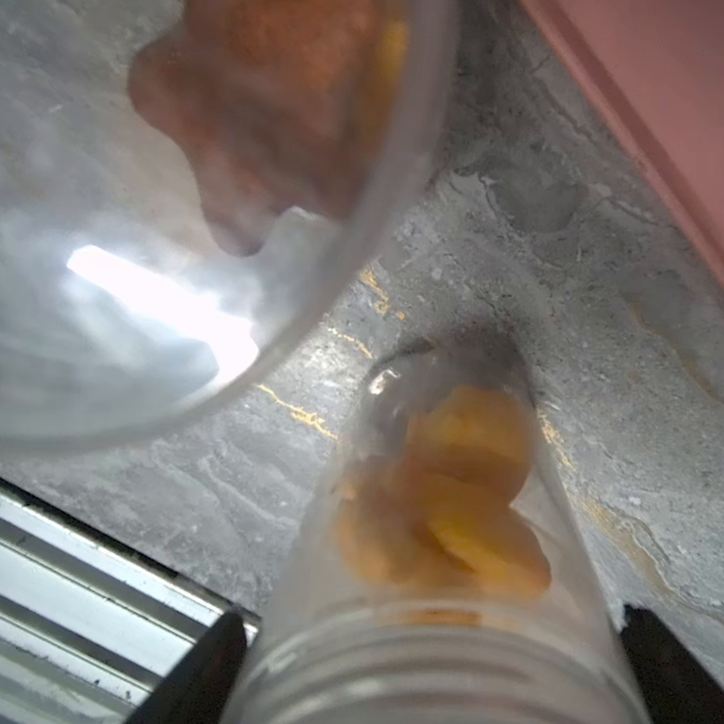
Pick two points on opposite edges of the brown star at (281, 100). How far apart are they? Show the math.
Actual size ≈ 3.8 cm
Edge pixels: (147, 44), (369, 138)
Apparent size = √((369 − 147)² + (138 − 44)²) = 241 px
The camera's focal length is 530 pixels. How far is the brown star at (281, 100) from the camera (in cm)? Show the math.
Distance = focal length × actual size ÷ apparent size = 530 × 3.8 ÷ 241 = 8.4 cm
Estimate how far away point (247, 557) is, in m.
0.192
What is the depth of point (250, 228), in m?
0.095
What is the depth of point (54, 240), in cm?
16.4
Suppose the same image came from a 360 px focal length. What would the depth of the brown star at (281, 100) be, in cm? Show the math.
Distance = focal length × actual size ÷ apparent size = 360 × 3.8 ÷ 241 = 5.7 cm
